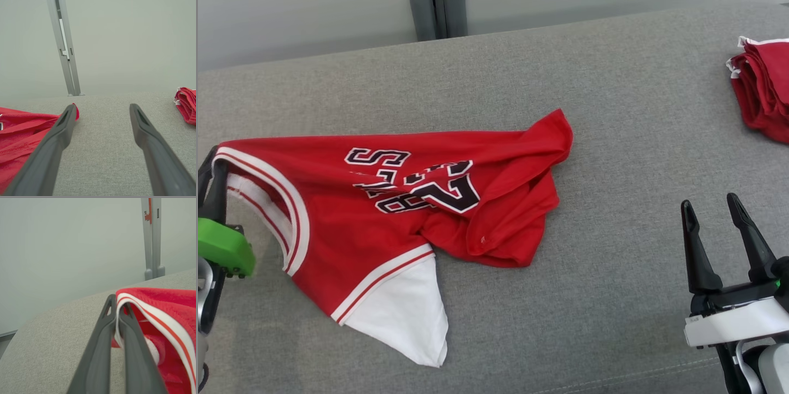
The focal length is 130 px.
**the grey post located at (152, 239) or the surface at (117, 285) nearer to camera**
In this photo, of the grey post located at (152, 239) and the surface at (117, 285), the one closer to the camera is the grey post located at (152, 239).

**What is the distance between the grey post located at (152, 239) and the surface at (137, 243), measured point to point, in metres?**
Straight-line distance, the grey post located at (152, 239) to the surface at (137, 243): 0.071 metres.

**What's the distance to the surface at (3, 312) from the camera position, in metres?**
The distance between the camera and the surface at (3, 312) comes out to 0.730 metres.

